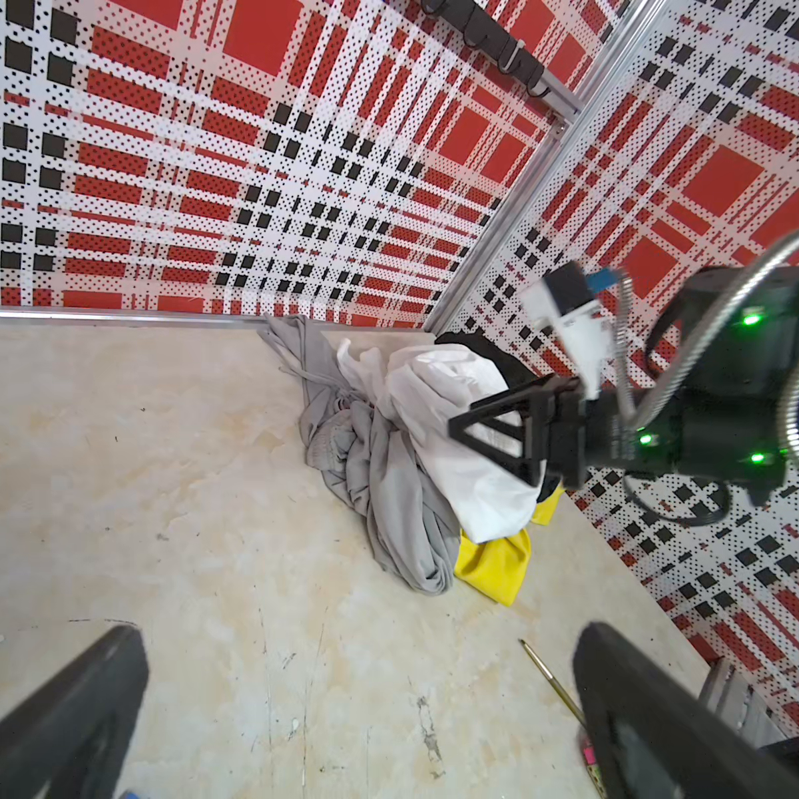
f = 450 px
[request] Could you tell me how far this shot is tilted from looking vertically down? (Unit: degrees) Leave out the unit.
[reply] 58
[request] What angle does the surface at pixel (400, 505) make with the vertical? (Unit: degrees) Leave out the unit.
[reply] 54
